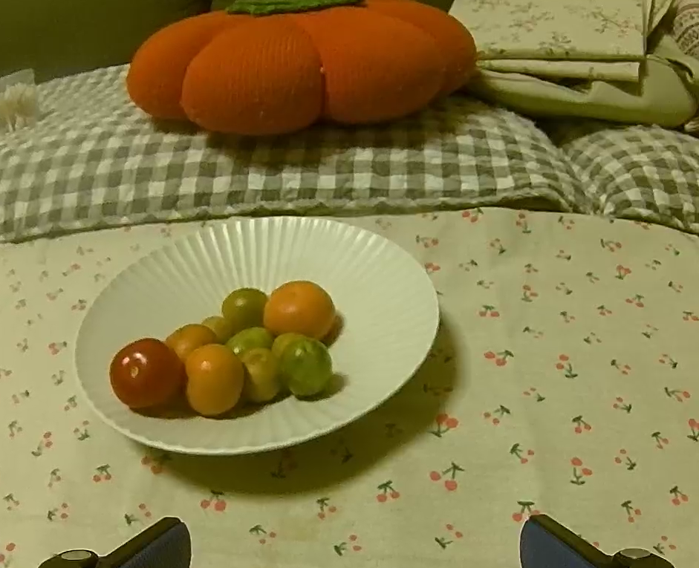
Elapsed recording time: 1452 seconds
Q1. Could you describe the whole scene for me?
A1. A ribbed white plate holding small round tomato-like fruits in red, orange and green sits on a cloth printed with cherries. Behind it, an orange pumpkin-shaped cushion rests on grey and white checked fabric, with folded floral cloth to the right. The tips of two dark gripper fingers show at the bottom edge.

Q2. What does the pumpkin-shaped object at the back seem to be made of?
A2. Knitted fabric or yarn

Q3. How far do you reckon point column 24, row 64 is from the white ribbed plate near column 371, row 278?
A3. 98.5 cm.

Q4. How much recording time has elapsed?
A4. The elapsed recording time is 1452 seconds.

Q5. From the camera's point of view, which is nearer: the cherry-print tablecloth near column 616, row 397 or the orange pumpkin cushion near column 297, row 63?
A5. The cherry-print tablecloth.

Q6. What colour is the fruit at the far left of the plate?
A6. It is a deep red.

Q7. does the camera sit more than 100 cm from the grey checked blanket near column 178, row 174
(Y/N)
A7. N.

